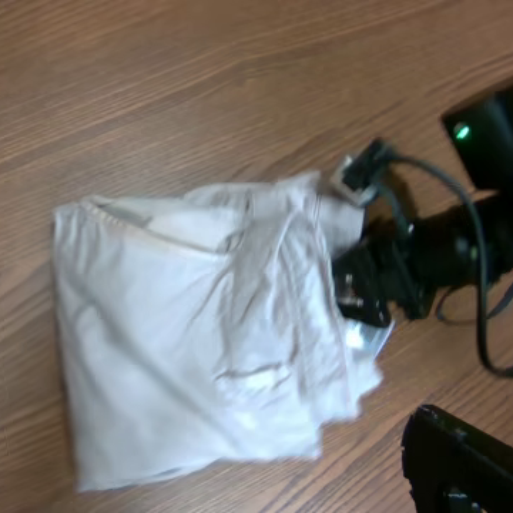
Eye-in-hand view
Q: Based on this wrist cam shot, is the pale cream garment near (213, 368) left of where the TCP is now?
A: no
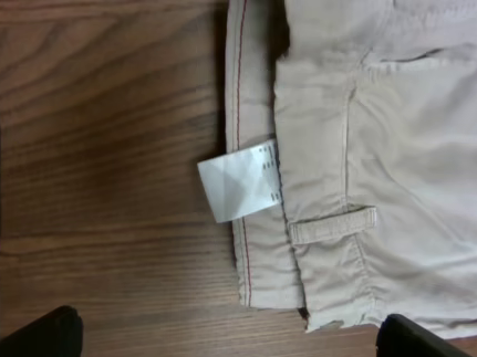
Q: Based on this wrist cam shot, is the pale cream garment near (432, 87) left of where the TCP is now?
A: no
